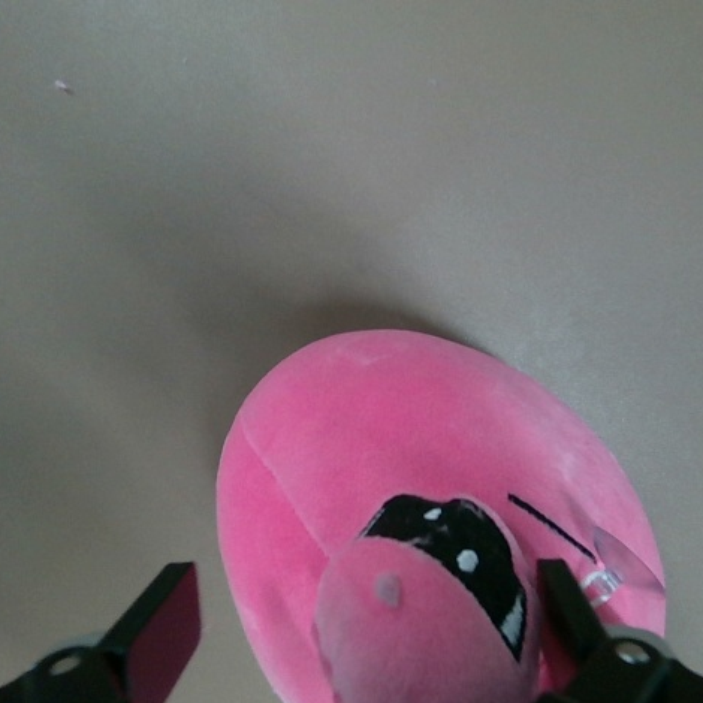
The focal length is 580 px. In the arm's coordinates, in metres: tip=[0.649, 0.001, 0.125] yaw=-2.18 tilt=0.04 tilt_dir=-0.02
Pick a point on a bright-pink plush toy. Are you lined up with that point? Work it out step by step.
Bright-pink plush toy: pixel (404, 474)
Spot straight below the gripper: (367, 571)
Gap right in the image ≈ 0.011 m
Gap up in the image ≈ 0.028 m
Image right, in the arm's axes = (cos(yaw), sin(yaw)) = (cos(-2.18), sin(-2.18)) = (-0.572, -0.820)
Image up, in the arm's axes = (-sin(yaw), cos(yaw)) = (0.820, -0.572)
Move = gap right × image right + gap up × image up = 0.011 × (-0.572, -0.820) + 0.028 × (0.820, -0.572) = (0.017, -0.025) m
Target = tip + move = (0.649, 0.001) + (0.017, -0.025) = (0.666, -0.024) m
Distance to move = √(0.017² + (-0.025)²) = 0.030 m
Lined up (within 0.02 m)? 0.030 ≥ 0.02, so no
